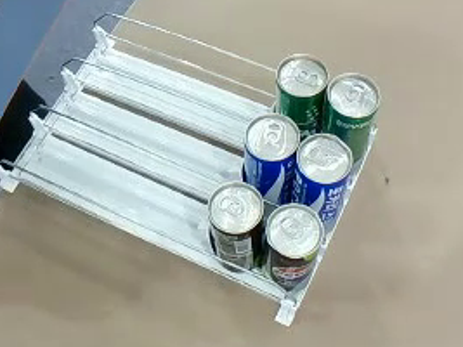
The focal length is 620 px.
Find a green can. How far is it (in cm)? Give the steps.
Pixel: (302, 77)
Edges: (278, 96), (325, 96)
Size in the image = 325 - 278 = 47 px
Physical size ≈ 4.6 cm
Distance from the camera = focal length * physical size / size in the image = 620 * 4.6 / 47 = 60.7 cm
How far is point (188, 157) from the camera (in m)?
0.723
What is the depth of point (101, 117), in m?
0.760
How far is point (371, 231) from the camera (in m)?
0.667
